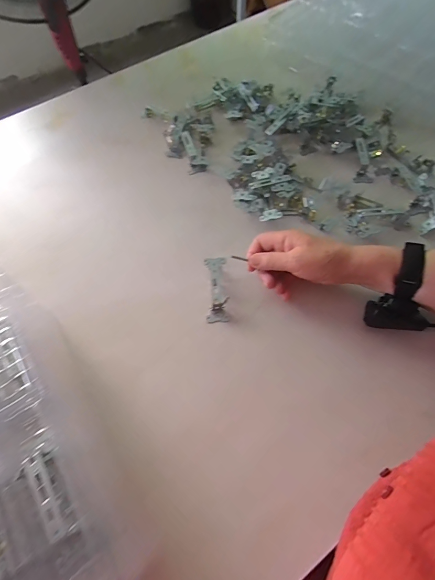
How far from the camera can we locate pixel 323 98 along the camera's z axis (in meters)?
0.637

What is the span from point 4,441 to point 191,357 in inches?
8.89

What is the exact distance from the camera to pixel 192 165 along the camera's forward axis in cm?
58.6

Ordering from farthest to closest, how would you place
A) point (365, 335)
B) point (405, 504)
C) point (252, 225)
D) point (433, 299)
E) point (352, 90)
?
point (352, 90) → point (252, 225) → point (365, 335) → point (433, 299) → point (405, 504)

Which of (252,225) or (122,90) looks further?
(122,90)

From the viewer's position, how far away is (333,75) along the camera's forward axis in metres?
0.663

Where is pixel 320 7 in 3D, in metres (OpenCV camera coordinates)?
(0.222, -0.609, 0.688)

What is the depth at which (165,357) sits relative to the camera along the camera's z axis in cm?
44.8

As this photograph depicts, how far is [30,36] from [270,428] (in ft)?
7.465

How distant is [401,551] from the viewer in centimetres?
21.9

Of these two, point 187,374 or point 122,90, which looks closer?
point 187,374

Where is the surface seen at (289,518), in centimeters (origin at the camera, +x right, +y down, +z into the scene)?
(8.8, 27.7, 38.8)

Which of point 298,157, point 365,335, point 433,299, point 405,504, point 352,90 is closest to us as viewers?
point 405,504

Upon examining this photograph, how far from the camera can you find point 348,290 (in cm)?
46.0

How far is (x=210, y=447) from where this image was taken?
0.421m

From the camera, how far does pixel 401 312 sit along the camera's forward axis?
408mm

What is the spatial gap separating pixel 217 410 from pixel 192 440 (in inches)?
1.95

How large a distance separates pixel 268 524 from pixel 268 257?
1.089 feet

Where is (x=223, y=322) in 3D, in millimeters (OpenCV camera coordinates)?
(9, 46, 452)

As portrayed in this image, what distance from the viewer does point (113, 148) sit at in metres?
0.652

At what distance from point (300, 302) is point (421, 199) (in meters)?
0.296

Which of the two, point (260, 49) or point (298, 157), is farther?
point (260, 49)

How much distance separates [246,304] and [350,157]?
34.0cm
